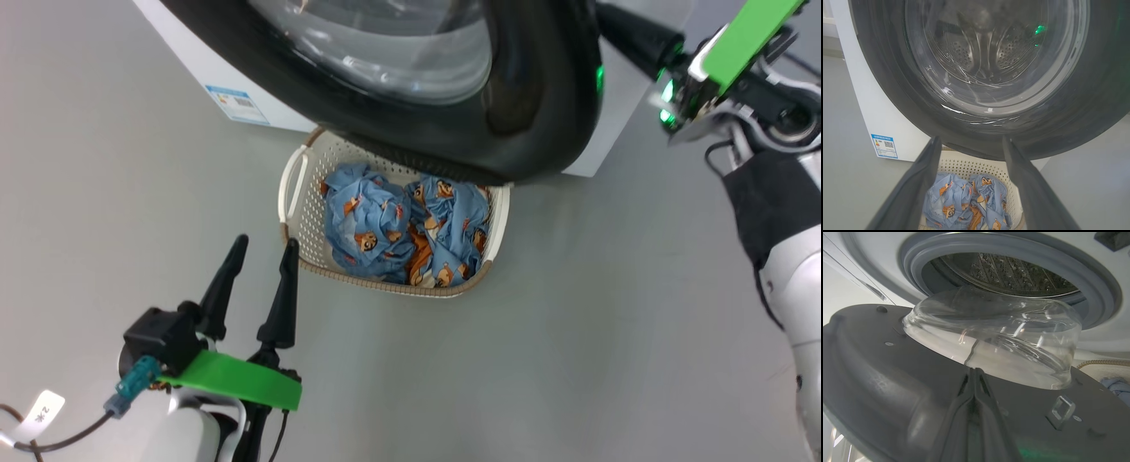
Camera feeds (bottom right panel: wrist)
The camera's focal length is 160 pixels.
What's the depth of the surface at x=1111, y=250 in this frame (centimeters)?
Approximately 10.9cm.
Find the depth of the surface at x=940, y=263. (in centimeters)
Approximately 32.2cm.
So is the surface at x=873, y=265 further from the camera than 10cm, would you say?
Yes.
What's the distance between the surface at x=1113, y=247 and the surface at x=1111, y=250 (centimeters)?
Approximately 0.4cm.
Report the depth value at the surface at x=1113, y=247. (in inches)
Approximately 4.2in.
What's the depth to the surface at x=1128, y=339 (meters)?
Approximately 0.281m.
